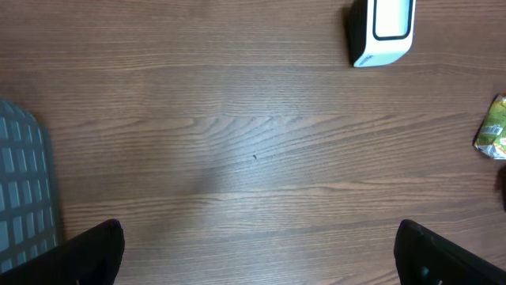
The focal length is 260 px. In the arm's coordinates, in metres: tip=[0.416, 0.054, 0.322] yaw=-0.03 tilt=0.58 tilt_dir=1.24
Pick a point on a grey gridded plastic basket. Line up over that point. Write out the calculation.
Grey gridded plastic basket: at (30, 229)
Going straight down, the gripper lands at: (214, 183)
Offset right in the picture: about -0.205 m
Offset up in the picture: about -0.045 m
Picture right, in the arm's axes = (cos(yaw), sin(yaw)) = (cos(-0.03), sin(-0.03)) = (1.000, -0.030)
Picture up, in the arm's axes = (-sin(yaw), cos(yaw)) = (0.030, 1.000)
Move = offset right * picture right + offset up * picture up = -0.205 * (1.000, -0.030) + (-0.045) * (0.030, 1.000) = (-0.206, -0.039) m
Target = tip + move = (0.416, 0.054) + (-0.206, -0.039) = (0.210, 0.015) m
Length of the move = sqrt((-0.206)^2 + (-0.039)^2) = 0.210 m
Lined up before the move (within 0.02 m)? 0.210 >= 0.02, so no
